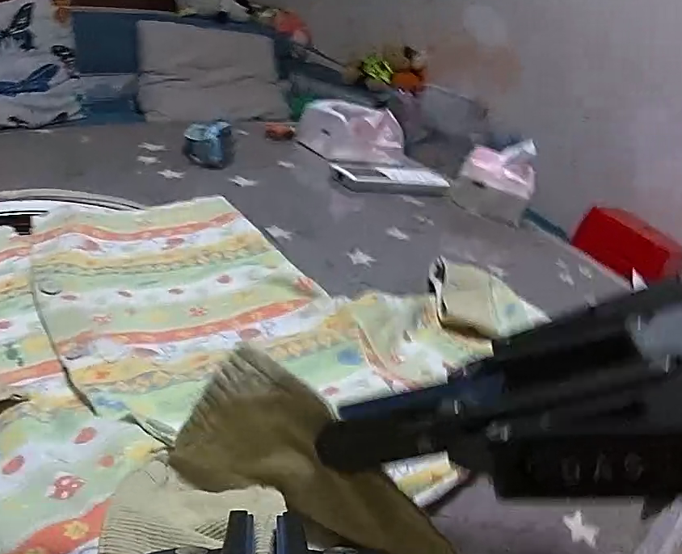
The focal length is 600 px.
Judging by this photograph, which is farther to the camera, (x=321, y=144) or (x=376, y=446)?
(x=321, y=144)

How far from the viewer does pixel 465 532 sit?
245 mm

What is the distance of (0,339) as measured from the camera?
0.907 ft

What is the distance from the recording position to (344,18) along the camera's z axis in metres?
2.574

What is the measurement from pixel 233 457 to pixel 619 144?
198.9 cm

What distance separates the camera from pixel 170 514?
6.16 inches

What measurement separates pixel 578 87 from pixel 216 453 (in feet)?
6.776

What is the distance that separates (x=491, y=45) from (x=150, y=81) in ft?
4.156

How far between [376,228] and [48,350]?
1.121 ft

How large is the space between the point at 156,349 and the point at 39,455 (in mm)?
109

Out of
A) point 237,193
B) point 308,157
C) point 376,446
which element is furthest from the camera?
point 308,157

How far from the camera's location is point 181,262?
1.323ft

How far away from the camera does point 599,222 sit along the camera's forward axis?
157.4cm

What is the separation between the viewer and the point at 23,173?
0.488 metres

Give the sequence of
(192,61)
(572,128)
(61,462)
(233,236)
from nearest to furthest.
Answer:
1. (61,462)
2. (233,236)
3. (572,128)
4. (192,61)

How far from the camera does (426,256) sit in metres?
0.528

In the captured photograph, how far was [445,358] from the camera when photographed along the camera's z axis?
0.374 meters

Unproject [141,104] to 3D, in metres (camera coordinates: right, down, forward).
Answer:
(-0.711, -0.660, 2.078)

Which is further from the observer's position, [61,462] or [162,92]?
[162,92]

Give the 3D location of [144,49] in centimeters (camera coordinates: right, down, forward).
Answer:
(-70.4, -88.2, 206.8)

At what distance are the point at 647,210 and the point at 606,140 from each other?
0.876 feet

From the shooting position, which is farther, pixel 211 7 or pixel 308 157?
pixel 211 7

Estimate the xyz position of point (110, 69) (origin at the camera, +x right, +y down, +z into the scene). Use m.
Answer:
(-0.818, -0.801, 2.021)
